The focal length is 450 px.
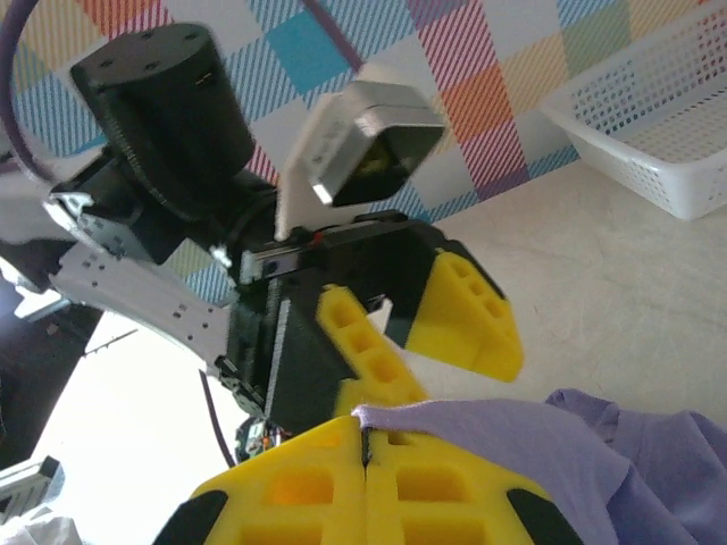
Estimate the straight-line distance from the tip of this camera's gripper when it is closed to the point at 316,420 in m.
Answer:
0.063

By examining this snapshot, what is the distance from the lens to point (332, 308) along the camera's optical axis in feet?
0.520

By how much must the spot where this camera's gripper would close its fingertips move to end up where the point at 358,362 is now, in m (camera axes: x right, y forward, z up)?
(-0.001, 0.052, 0.006)

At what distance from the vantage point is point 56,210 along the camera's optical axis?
27.1cm

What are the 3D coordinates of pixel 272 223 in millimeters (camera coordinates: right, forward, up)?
(-42, 218, 25)

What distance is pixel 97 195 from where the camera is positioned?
0.792 ft

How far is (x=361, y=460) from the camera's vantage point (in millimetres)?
72

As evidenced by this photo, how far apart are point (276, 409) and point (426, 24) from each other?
0.555m

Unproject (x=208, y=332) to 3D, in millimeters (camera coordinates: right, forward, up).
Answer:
(-146, 436, -57)

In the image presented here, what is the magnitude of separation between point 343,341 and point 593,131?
47.5cm

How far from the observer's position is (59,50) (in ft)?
1.781

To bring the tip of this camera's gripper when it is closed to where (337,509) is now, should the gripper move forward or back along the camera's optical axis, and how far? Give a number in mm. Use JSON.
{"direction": "back", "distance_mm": 33}

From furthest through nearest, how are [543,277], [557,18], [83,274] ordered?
[557,18] > [543,277] > [83,274]

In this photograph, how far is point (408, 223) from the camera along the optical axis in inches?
8.69

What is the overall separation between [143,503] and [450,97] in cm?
68.0

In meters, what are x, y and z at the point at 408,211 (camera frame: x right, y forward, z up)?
(0.083, 0.740, 0.103)

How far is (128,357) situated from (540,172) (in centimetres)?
80.8

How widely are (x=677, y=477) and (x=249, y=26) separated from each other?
2.011 ft

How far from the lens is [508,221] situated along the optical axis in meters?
0.616

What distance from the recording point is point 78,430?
2.452 feet

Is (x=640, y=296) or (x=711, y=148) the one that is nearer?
(x=640, y=296)

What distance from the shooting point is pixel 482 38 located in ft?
1.908

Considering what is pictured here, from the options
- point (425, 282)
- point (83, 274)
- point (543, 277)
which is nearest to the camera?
point (425, 282)

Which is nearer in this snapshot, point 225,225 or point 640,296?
point 225,225

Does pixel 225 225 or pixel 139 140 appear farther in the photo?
pixel 225 225

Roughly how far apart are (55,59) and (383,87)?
58.3 cm

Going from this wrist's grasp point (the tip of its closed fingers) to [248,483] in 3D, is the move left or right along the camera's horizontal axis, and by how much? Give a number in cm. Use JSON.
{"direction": "left", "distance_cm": 1.8}
